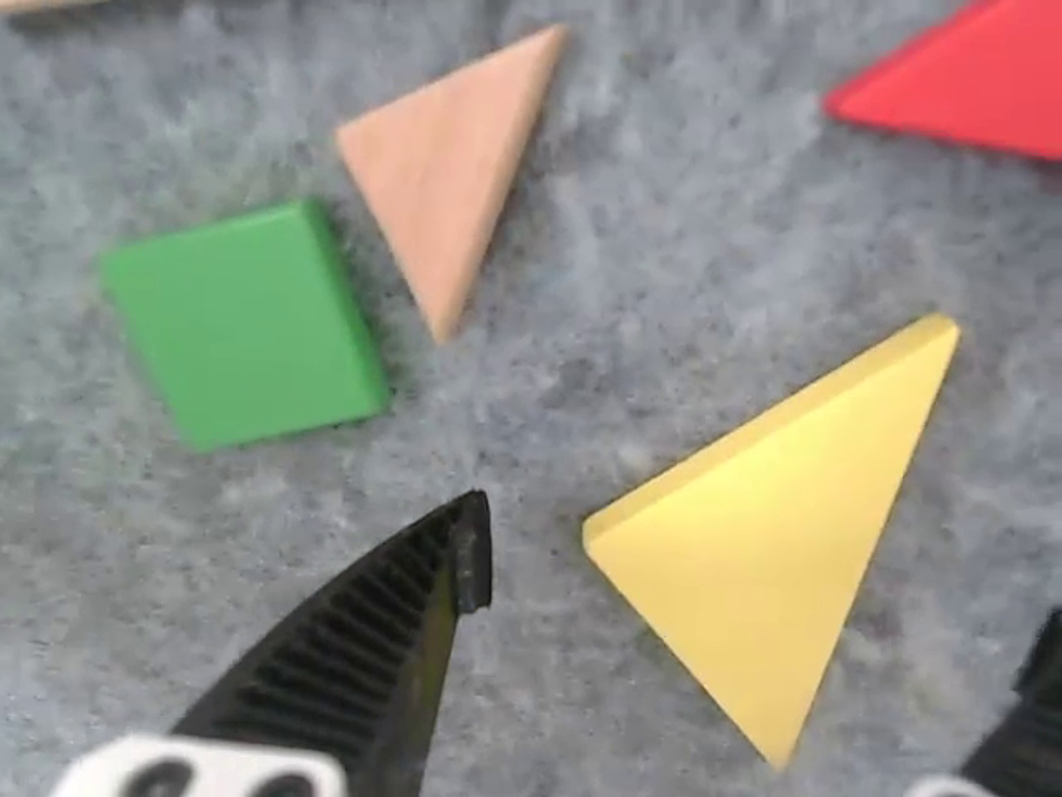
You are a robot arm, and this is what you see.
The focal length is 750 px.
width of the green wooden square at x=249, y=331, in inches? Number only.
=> 1.4
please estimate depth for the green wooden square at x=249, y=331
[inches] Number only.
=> 4.7
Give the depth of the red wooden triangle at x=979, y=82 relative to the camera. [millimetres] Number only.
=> 103
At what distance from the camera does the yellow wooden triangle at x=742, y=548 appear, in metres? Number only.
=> 0.133
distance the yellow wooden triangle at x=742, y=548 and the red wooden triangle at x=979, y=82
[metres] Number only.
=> 0.080
